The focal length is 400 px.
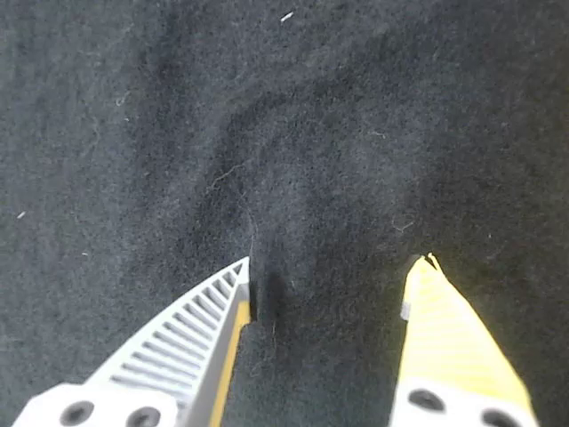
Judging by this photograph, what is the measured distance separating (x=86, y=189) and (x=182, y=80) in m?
0.051

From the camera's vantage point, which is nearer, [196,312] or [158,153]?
[196,312]

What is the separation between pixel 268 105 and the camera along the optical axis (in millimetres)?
136

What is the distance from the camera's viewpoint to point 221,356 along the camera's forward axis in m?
0.094

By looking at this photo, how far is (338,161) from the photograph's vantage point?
134 mm

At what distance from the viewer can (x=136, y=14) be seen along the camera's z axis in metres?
0.139

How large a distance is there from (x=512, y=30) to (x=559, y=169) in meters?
0.046

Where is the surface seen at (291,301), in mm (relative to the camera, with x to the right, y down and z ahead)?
(6, 31, 137)

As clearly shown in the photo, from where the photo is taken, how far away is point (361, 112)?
0.133 meters

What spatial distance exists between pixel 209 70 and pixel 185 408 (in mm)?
104

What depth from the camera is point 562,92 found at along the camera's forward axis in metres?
0.127

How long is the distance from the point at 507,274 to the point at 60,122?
0.522 ft

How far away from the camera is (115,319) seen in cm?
14.3

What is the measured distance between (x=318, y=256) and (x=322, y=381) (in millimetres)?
42

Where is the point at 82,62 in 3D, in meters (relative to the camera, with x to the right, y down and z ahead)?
(-0.067, -0.051, 0.141)

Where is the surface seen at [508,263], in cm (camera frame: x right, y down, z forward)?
(7.5, 1.8, 13.1)

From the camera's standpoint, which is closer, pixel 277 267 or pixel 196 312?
pixel 196 312

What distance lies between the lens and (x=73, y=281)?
0.144 m

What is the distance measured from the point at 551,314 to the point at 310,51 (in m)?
0.115

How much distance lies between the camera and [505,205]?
0.130 metres

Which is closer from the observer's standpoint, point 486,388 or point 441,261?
point 486,388
